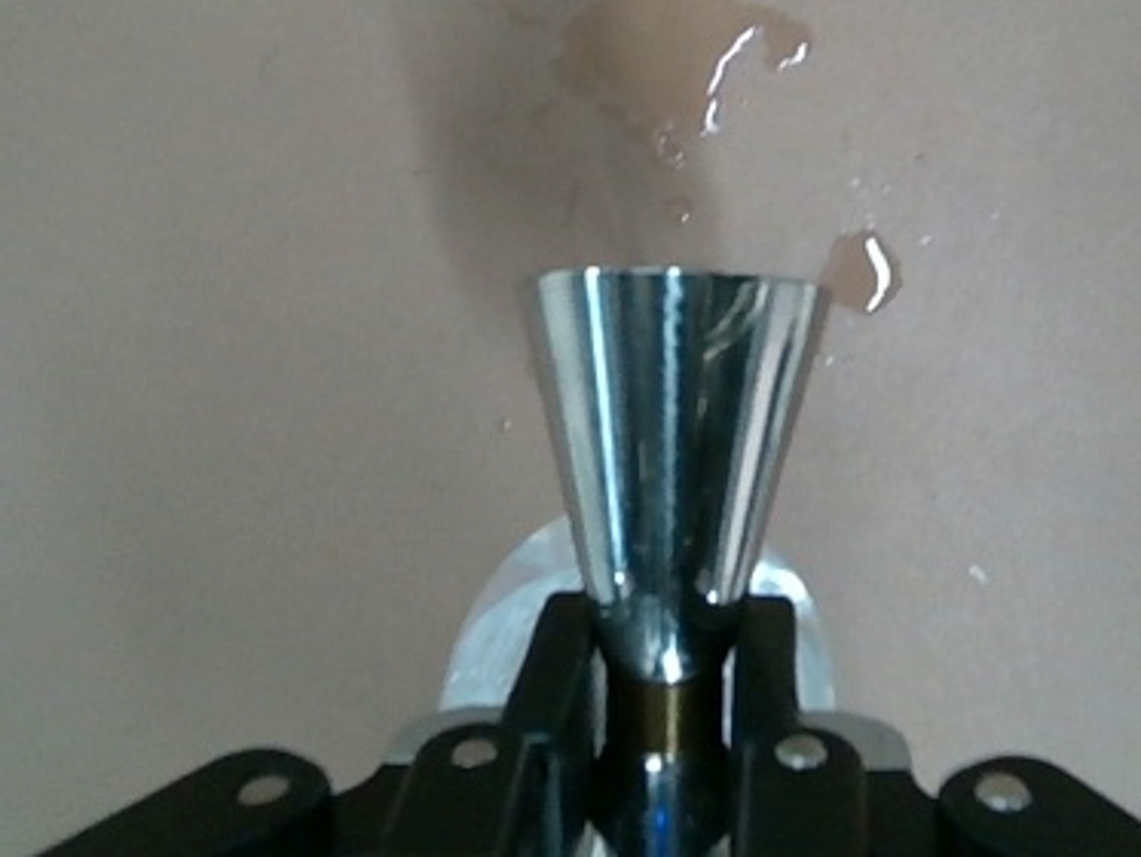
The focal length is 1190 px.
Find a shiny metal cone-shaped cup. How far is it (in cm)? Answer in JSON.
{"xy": [674, 371], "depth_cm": 13.6}
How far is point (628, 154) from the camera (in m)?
0.340
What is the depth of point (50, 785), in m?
0.433
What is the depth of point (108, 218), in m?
0.351
